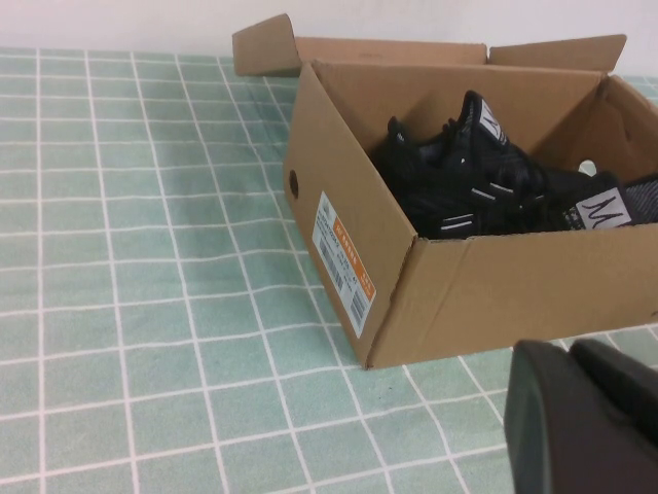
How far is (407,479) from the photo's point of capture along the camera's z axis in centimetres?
36.7

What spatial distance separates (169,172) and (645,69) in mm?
731

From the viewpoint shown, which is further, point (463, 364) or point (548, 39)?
point (548, 39)

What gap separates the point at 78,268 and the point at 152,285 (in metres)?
0.053

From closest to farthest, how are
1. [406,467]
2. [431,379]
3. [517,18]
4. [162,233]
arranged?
[406,467], [431,379], [162,233], [517,18]

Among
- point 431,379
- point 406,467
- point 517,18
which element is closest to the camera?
point 406,467

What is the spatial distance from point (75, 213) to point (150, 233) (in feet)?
0.194

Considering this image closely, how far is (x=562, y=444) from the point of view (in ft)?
0.260

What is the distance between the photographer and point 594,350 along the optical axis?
110 millimetres

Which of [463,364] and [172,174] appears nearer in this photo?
[463,364]

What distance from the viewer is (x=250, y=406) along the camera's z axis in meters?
0.384

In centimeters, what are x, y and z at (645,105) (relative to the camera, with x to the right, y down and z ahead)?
(28.7, -13.5, 56.1)

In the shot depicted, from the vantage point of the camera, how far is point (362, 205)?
1.282ft

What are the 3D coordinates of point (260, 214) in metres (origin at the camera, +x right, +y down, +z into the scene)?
(-0.054, -0.035, 0.519)

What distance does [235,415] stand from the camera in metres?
0.377

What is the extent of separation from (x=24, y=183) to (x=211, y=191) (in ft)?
0.473

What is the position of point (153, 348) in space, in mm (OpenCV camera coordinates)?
(-110, 59, 402)

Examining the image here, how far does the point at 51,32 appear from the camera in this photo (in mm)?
642

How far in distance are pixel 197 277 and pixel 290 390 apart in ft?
0.378

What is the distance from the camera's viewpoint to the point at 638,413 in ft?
0.289

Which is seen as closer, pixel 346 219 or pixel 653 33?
pixel 346 219

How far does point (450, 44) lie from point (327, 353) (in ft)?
1.396

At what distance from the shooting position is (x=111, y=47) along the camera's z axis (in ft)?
2.202
